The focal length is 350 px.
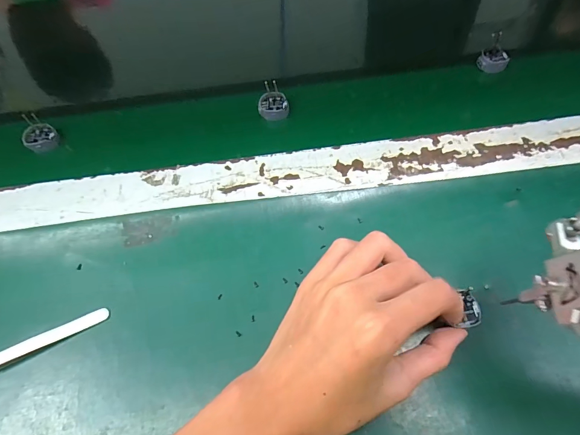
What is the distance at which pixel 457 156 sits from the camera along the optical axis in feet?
0.965

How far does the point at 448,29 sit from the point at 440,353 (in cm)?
68.4

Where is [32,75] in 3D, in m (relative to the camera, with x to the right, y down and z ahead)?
(-0.690, -0.385, 1.013)

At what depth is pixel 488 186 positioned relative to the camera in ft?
0.915

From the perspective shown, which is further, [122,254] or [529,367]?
[122,254]

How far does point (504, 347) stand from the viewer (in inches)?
9.08

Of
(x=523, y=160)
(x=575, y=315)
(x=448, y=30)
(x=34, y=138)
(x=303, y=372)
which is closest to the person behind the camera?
(x=575, y=315)

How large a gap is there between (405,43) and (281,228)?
59.6 centimetres

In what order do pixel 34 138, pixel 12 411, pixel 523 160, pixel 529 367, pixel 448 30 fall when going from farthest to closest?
pixel 448 30 → pixel 34 138 → pixel 523 160 → pixel 12 411 → pixel 529 367

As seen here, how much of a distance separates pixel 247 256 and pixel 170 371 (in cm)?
9.3

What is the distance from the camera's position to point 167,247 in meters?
0.284

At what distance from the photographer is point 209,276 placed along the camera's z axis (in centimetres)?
27.1

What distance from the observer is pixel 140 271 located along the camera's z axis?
27.9 centimetres

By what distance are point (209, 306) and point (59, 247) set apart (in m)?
0.137

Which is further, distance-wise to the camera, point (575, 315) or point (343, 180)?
point (343, 180)

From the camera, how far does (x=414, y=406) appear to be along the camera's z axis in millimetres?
225

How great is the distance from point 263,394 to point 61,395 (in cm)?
15.1

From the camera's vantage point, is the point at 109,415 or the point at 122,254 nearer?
the point at 109,415

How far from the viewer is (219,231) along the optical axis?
284mm

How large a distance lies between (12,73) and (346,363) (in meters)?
1.185

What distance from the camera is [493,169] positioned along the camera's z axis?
0.284m

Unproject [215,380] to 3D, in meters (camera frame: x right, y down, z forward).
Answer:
(-0.049, 0.108, 0.240)

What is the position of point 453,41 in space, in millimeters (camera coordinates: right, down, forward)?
(331, -354, 689)
